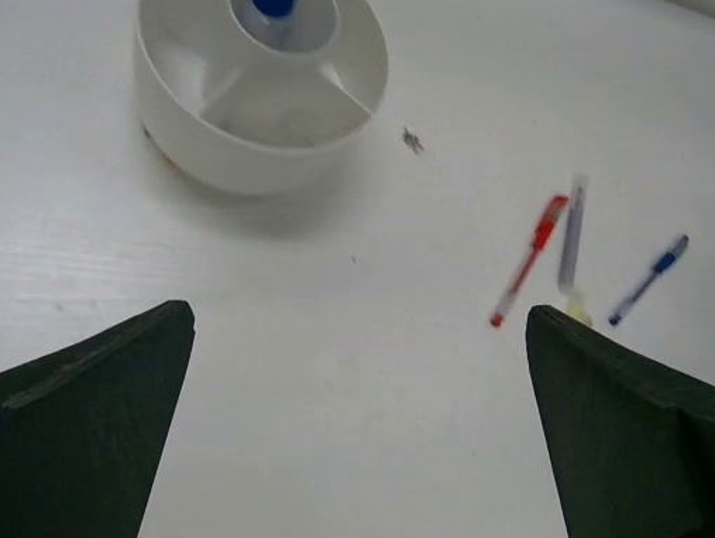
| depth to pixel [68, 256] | 33.1cm |
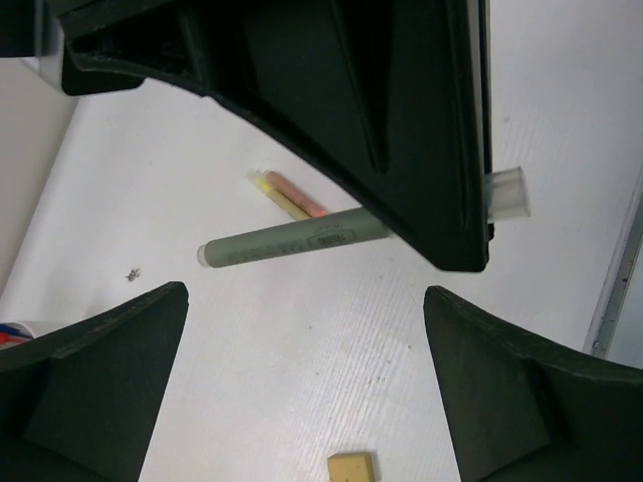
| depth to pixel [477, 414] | 9.9cm |
